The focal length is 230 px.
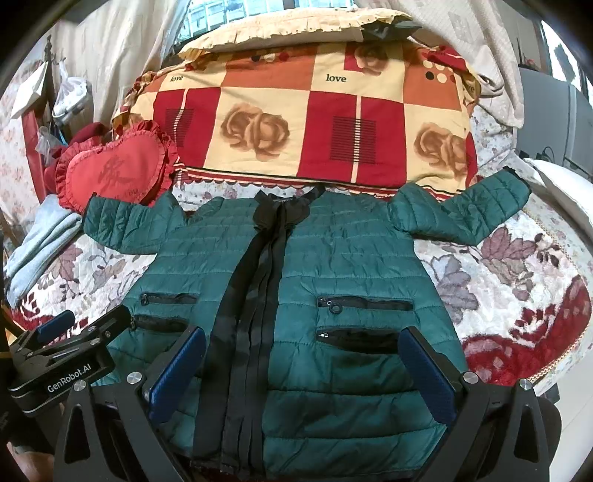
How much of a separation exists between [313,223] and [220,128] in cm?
42.1

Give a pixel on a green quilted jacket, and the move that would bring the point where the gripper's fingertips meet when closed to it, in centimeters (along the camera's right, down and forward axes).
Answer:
(334, 297), offset (3.9, 0.2, 12.6)

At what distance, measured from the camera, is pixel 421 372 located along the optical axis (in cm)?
8.1

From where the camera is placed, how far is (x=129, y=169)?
49.9 centimetres

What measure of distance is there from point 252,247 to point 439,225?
0.320 meters

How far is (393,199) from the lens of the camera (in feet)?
1.291

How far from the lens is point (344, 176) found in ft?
1.739

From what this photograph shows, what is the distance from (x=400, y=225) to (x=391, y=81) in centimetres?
46.3

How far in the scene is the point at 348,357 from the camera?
7.96 inches

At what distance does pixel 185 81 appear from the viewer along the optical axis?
19.15 inches

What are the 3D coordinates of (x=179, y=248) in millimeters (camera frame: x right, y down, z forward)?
(-210, -26, 365)

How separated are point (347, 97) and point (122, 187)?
680mm

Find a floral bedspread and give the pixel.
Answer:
[519, 282]

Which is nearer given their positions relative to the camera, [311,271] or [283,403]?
[283,403]

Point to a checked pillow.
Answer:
(304, 122)

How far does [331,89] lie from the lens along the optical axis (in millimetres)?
482

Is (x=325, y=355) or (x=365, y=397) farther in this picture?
(x=325, y=355)

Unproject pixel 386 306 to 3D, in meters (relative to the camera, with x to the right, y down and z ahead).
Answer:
(0.098, 0.049, 0.240)

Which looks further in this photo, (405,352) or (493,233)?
(493,233)

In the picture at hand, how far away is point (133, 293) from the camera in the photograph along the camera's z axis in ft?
0.950
